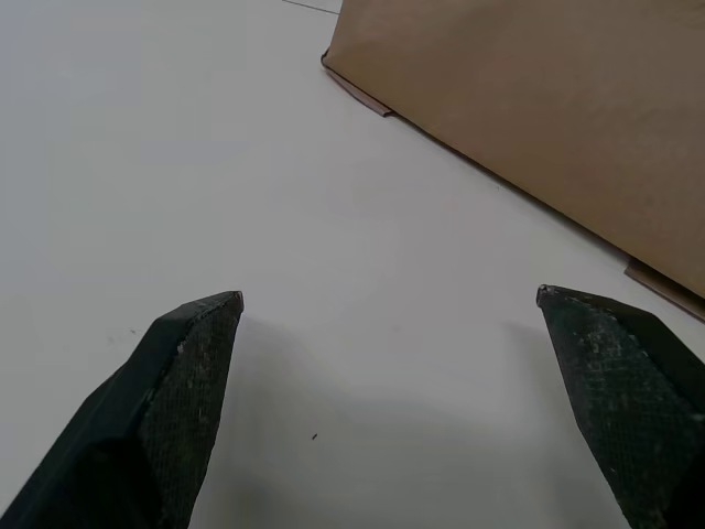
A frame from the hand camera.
Question: Please verify whether the lens is less than 6 cm from the spot at pixel x=657, y=212.
Answer: no

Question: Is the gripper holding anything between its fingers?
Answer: No, the space between the fingers is empty.

Question: I want to know how far the brown paper bag at x=529, y=110 is from the camera. [cm]
Answer: The depth is 14.8 cm.

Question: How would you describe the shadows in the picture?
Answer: They are soft and faint, with blurry edges near the gripper's fingers.

Question: How far does the spot at pixel x=602, y=119 lie from the point of view of this shot in cm?
Answer: That's 13.6 cm.

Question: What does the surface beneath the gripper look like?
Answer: It is a plain, smooth, whitish surface with a few small dark specks.

